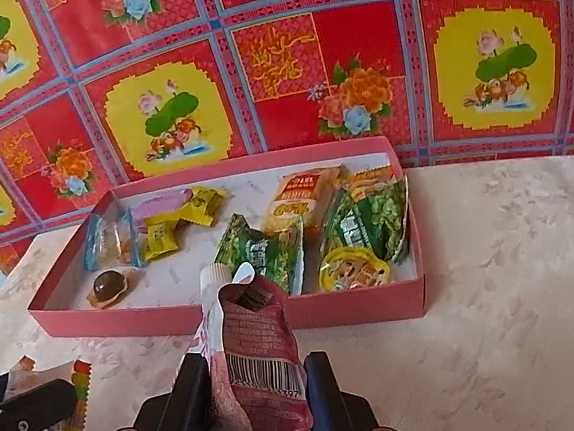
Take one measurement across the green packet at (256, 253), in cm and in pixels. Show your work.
Real size ≈ 5.8 cm
Opposite edges: (216, 251), (302, 256)
Size in pixels = √((302 - 216)² + (256 - 251)²) = 86 px
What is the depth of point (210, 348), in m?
0.11
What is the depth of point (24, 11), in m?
0.25
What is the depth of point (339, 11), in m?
0.25
